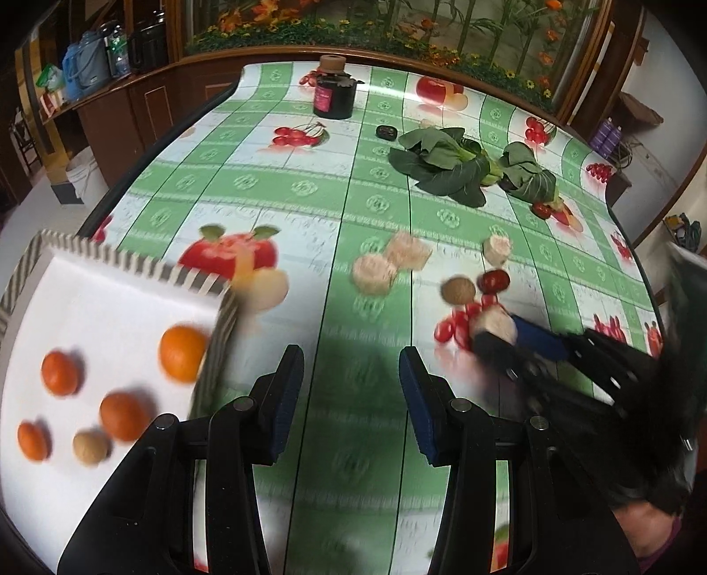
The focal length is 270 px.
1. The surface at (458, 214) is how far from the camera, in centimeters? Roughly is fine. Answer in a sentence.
The distance between the lens and the surface at (458, 214) is 24 cm.
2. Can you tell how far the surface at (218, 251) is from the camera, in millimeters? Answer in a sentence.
In camera coordinates, the surface at (218, 251) has a depth of 186 mm.
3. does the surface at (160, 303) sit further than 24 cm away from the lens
no
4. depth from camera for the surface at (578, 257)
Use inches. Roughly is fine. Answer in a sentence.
From the viewpoint of this photo, the surface at (578, 257) is 10 in away.
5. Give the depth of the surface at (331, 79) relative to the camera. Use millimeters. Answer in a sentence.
In camera coordinates, the surface at (331, 79) has a depth of 280 mm.
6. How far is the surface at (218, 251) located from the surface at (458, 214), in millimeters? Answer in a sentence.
A straight line from the surface at (218, 251) to the surface at (458, 214) would be 217 mm long.
